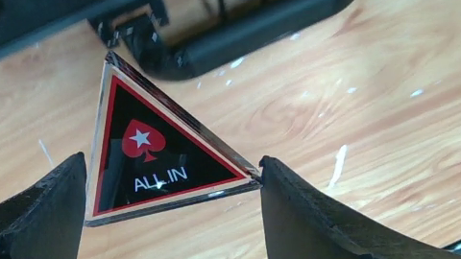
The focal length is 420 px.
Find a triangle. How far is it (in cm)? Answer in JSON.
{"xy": [164, 167], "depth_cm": 14.1}
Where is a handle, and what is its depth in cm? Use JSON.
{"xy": [176, 62], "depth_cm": 22.2}
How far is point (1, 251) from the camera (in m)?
0.071
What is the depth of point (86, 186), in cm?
14.2
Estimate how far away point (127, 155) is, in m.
0.139
